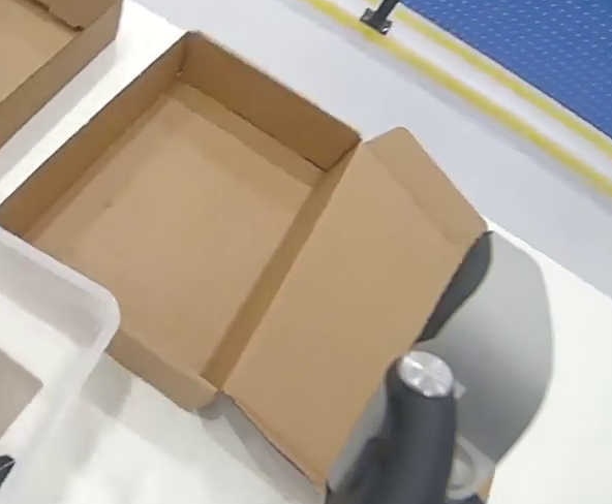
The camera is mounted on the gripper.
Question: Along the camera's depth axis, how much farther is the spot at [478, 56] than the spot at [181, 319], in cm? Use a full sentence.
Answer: The spot at [478, 56] sits deeper in the scene than the spot at [181, 319], by 195.4 centimetres.

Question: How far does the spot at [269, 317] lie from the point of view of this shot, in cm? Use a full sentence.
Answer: The spot at [269, 317] sits 38.8 centimetres from the camera.

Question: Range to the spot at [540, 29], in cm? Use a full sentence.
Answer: The range from the camera to the spot at [540, 29] is 222.8 centimetres.

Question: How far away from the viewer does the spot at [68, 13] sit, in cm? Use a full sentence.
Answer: Along the camera's viewing axis, the spot at [68, 13] is 49.9 centimetres out.

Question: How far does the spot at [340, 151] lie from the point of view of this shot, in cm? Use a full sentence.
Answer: The spot at [340, 151] sits 55.1 centimetres from the camera.

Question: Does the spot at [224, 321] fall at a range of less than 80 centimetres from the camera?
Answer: Yep

